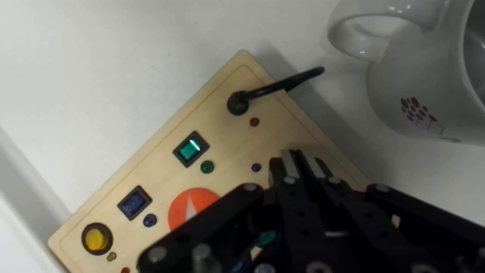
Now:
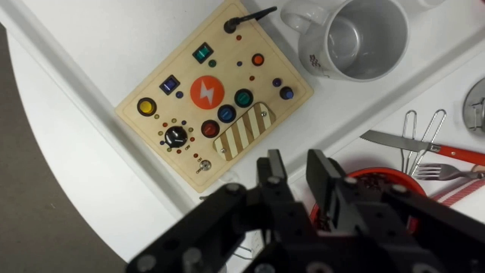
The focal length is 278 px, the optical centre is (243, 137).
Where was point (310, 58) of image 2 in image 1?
[402, 106]
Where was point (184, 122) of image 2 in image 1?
hidden
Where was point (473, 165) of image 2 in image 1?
out of view
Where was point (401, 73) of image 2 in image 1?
out of view
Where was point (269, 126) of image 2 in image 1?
hidden
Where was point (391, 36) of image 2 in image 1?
out of view
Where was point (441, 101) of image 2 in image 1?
out of view
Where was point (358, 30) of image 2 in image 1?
out of view
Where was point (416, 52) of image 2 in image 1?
out of view
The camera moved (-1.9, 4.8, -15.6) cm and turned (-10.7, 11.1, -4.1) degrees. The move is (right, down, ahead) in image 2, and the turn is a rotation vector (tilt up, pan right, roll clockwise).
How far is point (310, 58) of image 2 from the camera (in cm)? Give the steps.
Same point in image 1: (402, 106)
Lens distortion: small
Without the rotation = (402, 106) rotated by (10.7, -11.1, 4.1) degrees = (344, 66)
Parallax in x = 344 - 310 = 34 px
Pixels from centre = 344 - 243 = 101 px
Depth = (focal length · move right - pixels from centre · move ahead) / parallax = (278 · (-1.9) - 101 · (-15.6)) / 34 = (-528.2 - (-1575.6)) / 34 = 1047.4 / 34 = 30.8 cm
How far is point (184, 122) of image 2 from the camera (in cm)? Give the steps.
Same point in image 1: hidden, so can't triangulate
Depth by eye ≈ 33.8 cm
